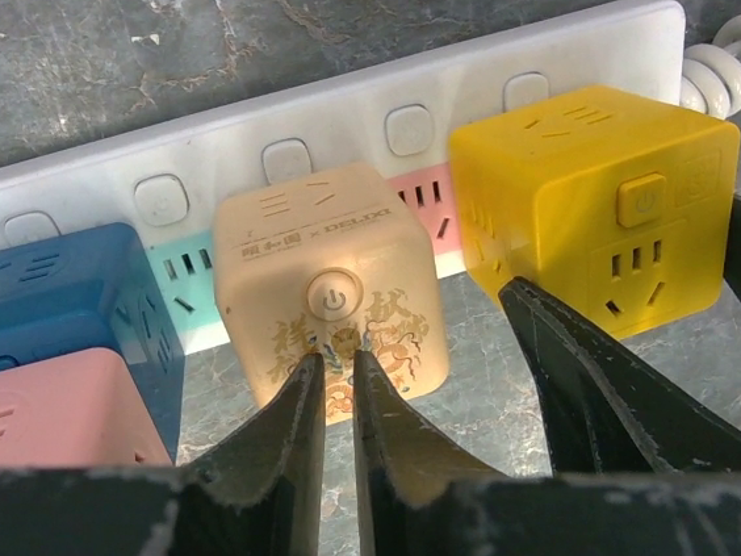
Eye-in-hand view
Someone ordered these by distance from the lens, farthest first: the pink cube located at column 54, row 412, then the white power strip. Is that wrong or correct? wrong
If a bug swapped left and right in a detector, which object would it wrongly call the right one, the blue cube located at column 30, row 302 or the white power strip? the blue cube
Using only one horizontal arrow key, which one, left or right, walks a crosshair from the blue cube located at column 30, row 302 onto the yellow cube plug? right
Is pulling the yellow cube plug to the right in the photo a way to move it away from the pink cube located at column 54, row 412? yes
In a depth map where nearer surfaces are rendered brighter, which of the pink cube located at column 54, row 412 or the white power strip would appear darker? the white power strip
Taking x to grow rightward, would the offset dx = x_object - x_centre for the white power strip be negative or positive? negative
